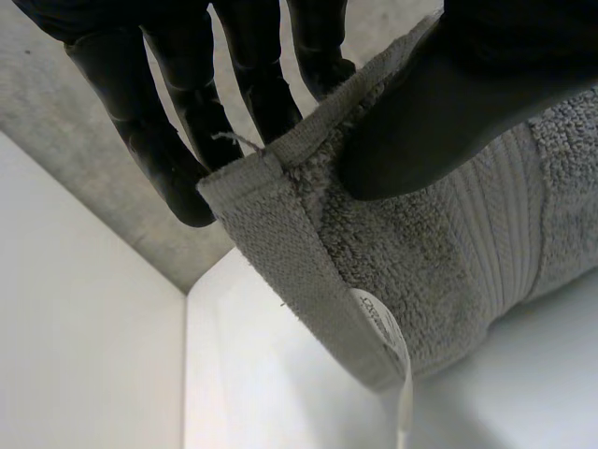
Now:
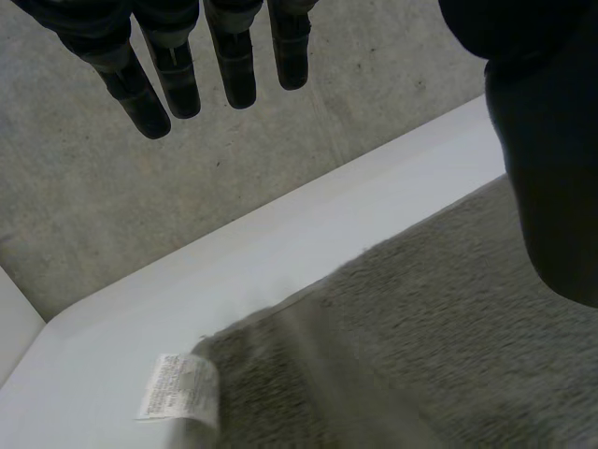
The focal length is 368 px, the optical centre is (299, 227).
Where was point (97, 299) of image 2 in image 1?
[219, 270]
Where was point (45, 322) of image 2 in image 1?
[186, 294]
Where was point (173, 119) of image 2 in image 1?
[239, 111]
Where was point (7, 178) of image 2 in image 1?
[130, 192]
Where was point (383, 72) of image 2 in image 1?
[409, 15]
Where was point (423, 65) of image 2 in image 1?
out of view
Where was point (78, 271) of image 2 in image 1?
[196, 252]
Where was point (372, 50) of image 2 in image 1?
out of view
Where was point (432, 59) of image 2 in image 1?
out of view
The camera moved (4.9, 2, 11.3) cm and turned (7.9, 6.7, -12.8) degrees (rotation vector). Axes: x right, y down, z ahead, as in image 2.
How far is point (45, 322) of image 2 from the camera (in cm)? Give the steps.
Same point in image 1: (186, 294)
Lens distortion: small
With the camera's turn undone = (186, 294) rotated by (-7.9, -6.7, 12.8) degrees = (114, 318)
Shift in x = 114 - 45 = 69 px
Pixels from centre = 114 - 299 = -185 px
Depth = (focal length * move right - pixels from centre * move ahead) / shift = (368 * 4.9 - (-185) * 11.3) / 69 = (1803.2 - (-2090.5)) / 69 = 3893.7 / 69 = 56.4 cm
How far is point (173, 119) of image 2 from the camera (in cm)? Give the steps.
Same point in image 1: (239, 111)
Lens distortion: small
With the camera's turn undone = (239, 111) rotated by (-7.9, -6.7, 12.8) degrees = (219, 148)
Shift in x = 219 - 173 = 46 px
Pixels from centre = 219 - 299 = -80 px
Depth = (focal length * move right - pixels from centre * move ahead) / shift = (368 * 4.9 - (-80) * 11.3) / 46 = (1803.2 - (-904)) / 46 = 2707.2 / 46 = 58.9 cm
